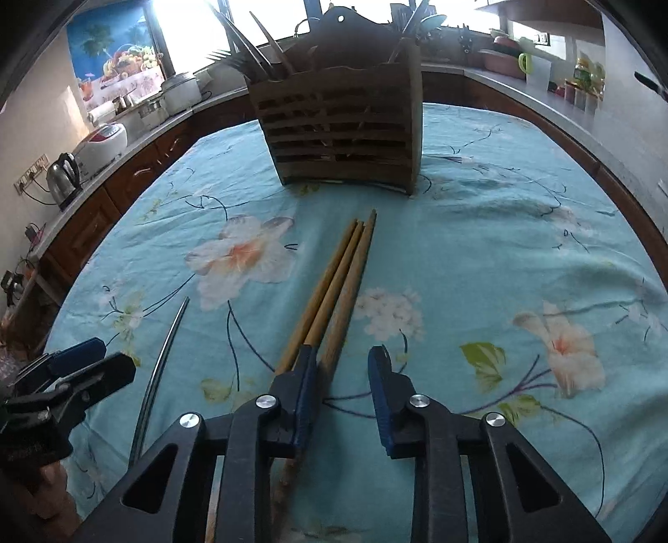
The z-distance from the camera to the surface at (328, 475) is 0.095 m.
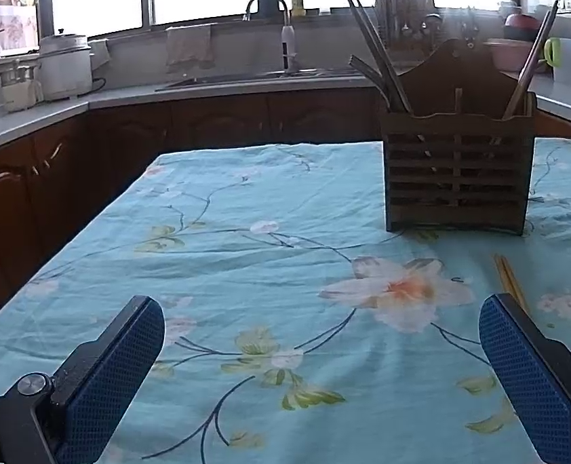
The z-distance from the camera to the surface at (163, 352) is 0.262 m.
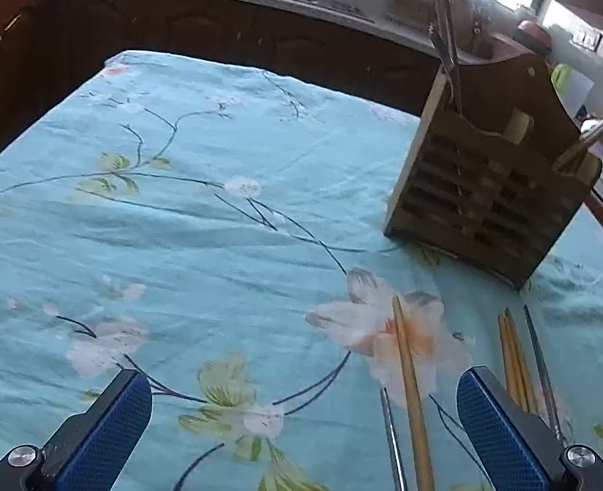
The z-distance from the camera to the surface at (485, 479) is 0.183 m.
